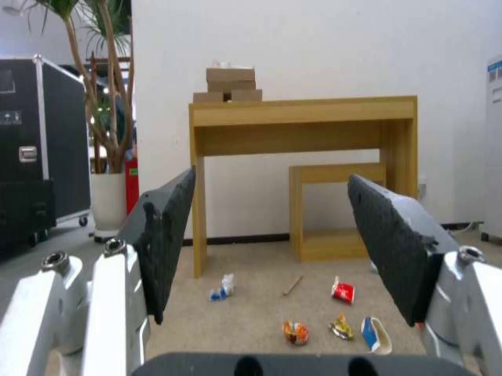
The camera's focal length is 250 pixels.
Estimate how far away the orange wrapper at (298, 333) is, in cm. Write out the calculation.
Real size ~ 8.8 cm
Opposite edges: (283, 332), (308, 334)
Apparent size = sqrt((308 - 283)**2 + (334 - 332)**2) = 25 px
Depth = focal length * real size / apparent size = 250 * 8.8 / 25 = 88.0 cm
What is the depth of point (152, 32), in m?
1.982
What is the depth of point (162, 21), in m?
1.981
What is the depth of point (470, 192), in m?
2.164
